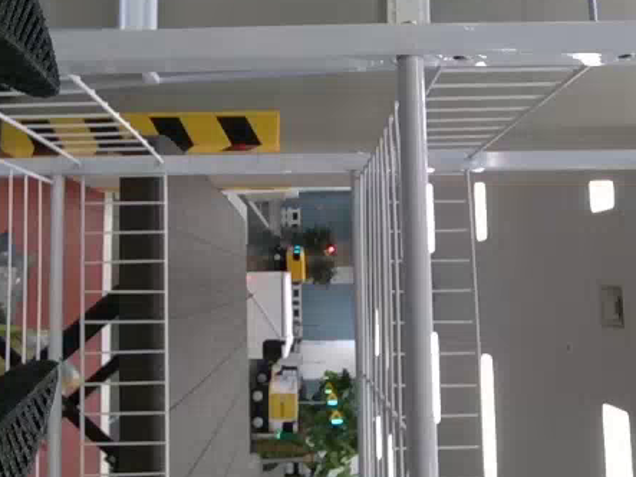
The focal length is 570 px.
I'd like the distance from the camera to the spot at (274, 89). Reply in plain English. From the viewpoint of this photo, the spot at (274, 89) is 1.552 meters away.
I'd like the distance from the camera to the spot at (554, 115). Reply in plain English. From the viewpoint of this photo, the spot at (554, 115) is 1.537 meters away.
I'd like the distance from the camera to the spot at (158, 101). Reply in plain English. From the viewpoint of this photo, the spot at (158, 101) is 1.555 meters away.
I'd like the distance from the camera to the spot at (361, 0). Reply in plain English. From the viewpoint of this photo, the spot at (361, 0) is 1.574 meters away.
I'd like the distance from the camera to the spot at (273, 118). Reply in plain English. From the viewpoint of this photo, the spot at (273, 118) is 1.538 meters away.
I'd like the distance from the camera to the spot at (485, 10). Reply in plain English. From the viewpoint of this photo, the spot at (485, 10) is 1.568 meters away.
